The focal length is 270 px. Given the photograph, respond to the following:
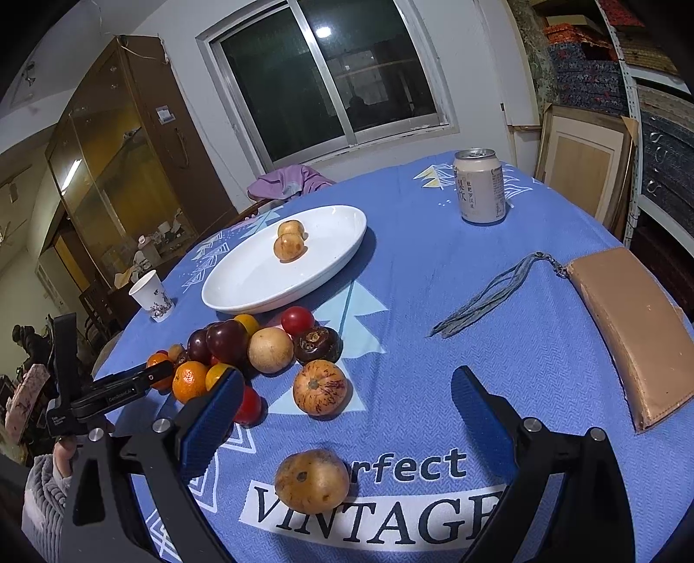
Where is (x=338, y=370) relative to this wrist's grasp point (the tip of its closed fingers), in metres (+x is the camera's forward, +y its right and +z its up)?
(0.055, -0.008, -0.017)

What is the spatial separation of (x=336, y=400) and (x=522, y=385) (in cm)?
12.9

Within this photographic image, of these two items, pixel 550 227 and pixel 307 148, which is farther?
pixel 307 148

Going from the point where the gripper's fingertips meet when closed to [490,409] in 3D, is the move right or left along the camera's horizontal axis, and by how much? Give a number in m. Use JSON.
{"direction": "right", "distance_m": 0.046}

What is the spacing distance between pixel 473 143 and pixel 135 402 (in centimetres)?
163.0

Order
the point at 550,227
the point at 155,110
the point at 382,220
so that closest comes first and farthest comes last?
the point at 550,227 < the point at 382,220 < the point at 155,110

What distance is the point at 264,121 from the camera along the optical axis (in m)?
1.318

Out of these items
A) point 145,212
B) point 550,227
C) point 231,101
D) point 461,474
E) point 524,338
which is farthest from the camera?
point 145,212

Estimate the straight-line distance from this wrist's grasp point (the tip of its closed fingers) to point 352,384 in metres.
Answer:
0.074

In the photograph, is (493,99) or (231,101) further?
(231,101)

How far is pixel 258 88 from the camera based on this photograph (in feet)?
3.842

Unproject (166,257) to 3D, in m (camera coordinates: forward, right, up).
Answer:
(1.174, -0.971, 0.200)

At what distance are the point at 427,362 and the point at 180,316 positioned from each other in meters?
0.415

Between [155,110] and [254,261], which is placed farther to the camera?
[155,110]

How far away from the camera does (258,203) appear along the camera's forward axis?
4.036 feet

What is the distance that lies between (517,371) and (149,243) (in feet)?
5.306

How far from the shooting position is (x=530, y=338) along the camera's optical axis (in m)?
0.167

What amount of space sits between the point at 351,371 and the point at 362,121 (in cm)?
148.5

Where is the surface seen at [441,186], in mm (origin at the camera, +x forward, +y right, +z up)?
(440, 171, 201)

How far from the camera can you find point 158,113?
2.838 ft

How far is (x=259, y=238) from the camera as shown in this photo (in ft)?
1.505

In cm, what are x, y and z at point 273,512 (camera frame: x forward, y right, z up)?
(12.7, -4.9, -14.3)

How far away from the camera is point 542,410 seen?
124mm

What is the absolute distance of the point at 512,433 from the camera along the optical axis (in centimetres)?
6.1

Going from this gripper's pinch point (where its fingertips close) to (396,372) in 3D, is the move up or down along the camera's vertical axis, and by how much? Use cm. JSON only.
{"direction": "down", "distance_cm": 2.2}

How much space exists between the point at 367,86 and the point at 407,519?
1.635m

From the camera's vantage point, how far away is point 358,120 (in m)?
1.268
